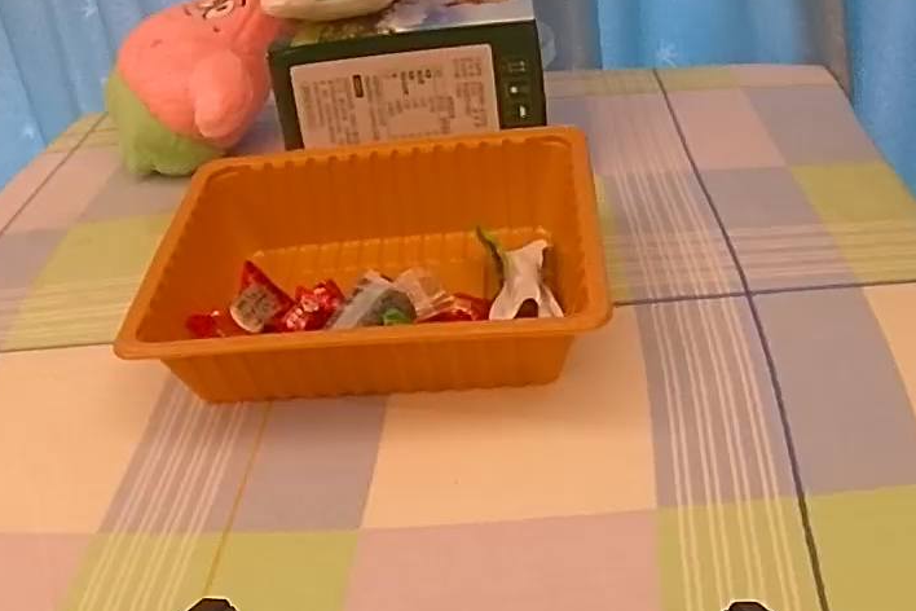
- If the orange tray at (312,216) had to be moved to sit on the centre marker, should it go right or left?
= right
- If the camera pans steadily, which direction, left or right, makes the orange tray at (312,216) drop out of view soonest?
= right
